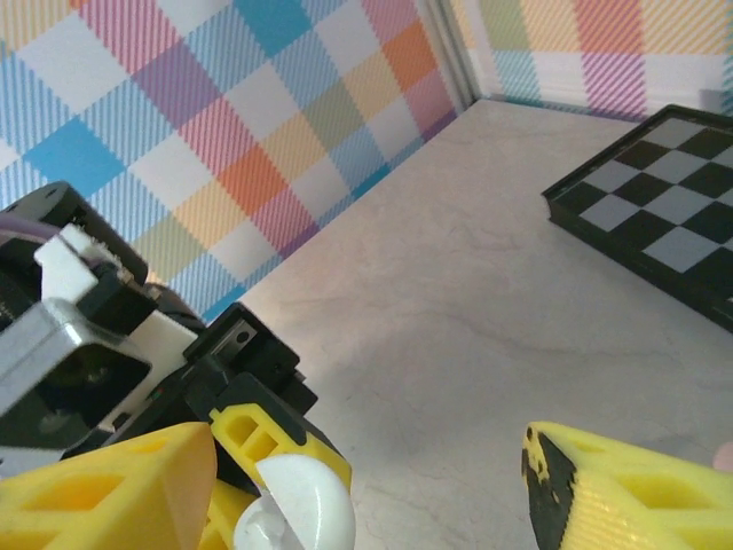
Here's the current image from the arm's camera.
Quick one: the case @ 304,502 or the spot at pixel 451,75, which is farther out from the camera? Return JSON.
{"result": "spot at pixel 451,75"}
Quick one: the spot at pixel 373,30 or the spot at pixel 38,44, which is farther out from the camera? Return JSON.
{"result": "spot at pixel 373,30"}
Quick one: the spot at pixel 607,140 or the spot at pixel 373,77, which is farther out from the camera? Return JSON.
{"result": "spot at pixel 373,77"}
